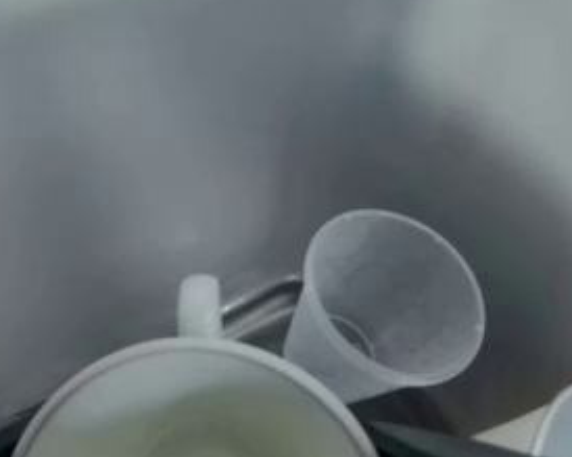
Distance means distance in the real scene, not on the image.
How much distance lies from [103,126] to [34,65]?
0.084 metres

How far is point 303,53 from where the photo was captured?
347mm

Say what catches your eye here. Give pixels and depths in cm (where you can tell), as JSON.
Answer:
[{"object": "basket wall", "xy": [32, 94], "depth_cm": 21.0}, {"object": "clear cup", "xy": [395, 303]}]

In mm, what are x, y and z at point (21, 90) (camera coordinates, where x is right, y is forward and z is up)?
(-218, 202, 131)

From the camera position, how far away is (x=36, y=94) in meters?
0.212

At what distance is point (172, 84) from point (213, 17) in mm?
77

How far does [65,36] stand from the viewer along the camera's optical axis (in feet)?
0.676

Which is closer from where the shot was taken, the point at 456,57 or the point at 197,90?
the point at 197,90

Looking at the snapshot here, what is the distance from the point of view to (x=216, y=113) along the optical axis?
0.325 m

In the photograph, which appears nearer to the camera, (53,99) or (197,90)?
(53,99)

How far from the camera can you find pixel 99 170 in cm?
27.5

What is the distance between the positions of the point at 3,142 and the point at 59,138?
5.3 centimetres

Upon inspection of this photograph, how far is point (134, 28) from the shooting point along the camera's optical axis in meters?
0.240

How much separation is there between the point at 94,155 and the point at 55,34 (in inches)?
4.63

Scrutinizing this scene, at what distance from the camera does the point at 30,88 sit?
0.206 metres

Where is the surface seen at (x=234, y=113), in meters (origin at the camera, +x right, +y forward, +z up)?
(-0.052, 0.338, 0.127)

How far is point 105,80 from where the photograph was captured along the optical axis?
0.803 ft
